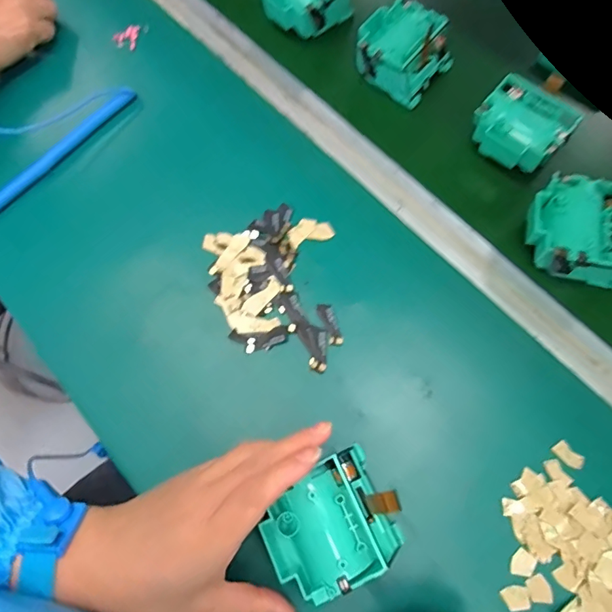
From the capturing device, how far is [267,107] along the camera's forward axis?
44.1 cm

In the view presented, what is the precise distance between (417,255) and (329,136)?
0.460 feet

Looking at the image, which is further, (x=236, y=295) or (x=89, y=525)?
(x=236, y=295)

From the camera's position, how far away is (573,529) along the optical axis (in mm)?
308

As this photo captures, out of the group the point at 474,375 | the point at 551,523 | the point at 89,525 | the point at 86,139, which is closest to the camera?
the point at 89,525

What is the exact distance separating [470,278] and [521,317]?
0.163ft

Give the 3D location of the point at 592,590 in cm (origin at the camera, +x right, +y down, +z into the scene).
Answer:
(18.7, 18.6, 29.7)

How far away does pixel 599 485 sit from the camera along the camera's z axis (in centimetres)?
31.9

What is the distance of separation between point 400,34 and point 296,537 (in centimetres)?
44.0

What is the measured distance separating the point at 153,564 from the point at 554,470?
27.4 centimetres

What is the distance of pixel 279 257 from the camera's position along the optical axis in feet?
1.248

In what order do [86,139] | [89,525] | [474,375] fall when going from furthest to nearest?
[86,139] > [474,375] > [89,525]

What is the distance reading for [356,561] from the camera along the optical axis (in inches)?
10.98

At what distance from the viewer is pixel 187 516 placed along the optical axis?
0.271 metres

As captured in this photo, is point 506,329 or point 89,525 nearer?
point 89,525

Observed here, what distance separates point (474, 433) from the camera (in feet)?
1.124

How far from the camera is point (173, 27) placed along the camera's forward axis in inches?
18.98

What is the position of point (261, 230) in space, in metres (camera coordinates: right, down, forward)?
(-0.039, -0.065, 0.393)

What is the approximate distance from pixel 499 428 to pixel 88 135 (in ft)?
1.466

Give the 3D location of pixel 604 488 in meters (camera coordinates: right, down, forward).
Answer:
(0.209, 0.128, 0.319)

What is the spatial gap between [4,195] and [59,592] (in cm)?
32.9

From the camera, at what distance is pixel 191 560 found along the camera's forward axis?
0.842 ft
